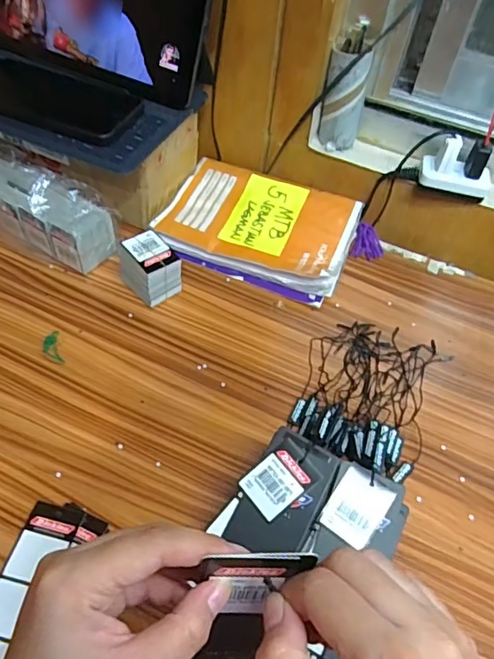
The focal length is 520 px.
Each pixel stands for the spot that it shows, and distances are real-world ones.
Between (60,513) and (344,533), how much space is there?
0.674ft

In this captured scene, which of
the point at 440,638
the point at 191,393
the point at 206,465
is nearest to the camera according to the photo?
the point at 440,638

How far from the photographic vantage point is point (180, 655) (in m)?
0.203

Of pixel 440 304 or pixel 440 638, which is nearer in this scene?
pixel 440 638

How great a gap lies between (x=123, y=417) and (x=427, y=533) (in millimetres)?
259

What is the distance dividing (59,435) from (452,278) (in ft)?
1.423

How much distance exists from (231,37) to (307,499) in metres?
0.459

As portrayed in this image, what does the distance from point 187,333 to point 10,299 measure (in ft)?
0.580

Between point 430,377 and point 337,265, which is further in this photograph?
point 337,265

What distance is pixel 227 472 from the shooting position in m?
0.412

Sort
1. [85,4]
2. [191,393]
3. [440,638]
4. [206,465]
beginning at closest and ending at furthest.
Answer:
[440,638], [206,465], [191,393], [85,4]

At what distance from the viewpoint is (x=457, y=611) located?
0.364 m

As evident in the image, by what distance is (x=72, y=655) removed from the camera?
19.2cm

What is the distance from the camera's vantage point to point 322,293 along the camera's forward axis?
534 mm

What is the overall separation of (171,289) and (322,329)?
0.157 m

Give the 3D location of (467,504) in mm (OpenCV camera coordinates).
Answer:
(177, 141, 414)

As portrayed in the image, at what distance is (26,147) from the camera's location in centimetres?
55.7

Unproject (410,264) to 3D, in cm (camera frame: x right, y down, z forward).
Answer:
(18.5, -7.4, 58.4)

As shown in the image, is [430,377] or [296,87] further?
[296,87]

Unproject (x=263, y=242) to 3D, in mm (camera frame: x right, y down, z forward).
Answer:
(18, -96, 567)

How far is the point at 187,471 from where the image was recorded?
0.411m

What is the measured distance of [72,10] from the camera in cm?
52.6

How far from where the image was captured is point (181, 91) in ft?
1.729
